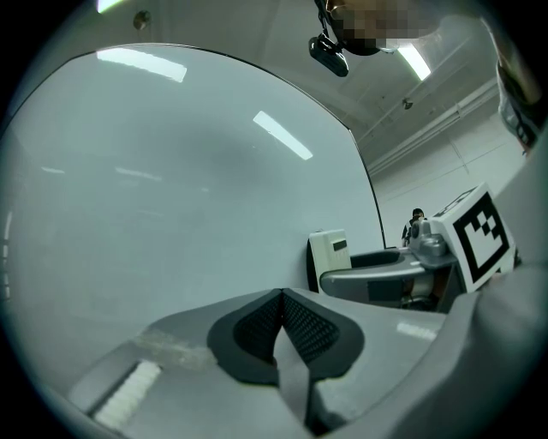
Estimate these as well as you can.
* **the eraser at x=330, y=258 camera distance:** 5.5 inches
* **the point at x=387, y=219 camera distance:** 96.4 inches
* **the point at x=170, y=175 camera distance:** 4.7 inches
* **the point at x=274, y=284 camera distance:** 6.1 inches
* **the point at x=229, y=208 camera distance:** 5.8 inches
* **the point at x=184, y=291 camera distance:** 4.1 inches
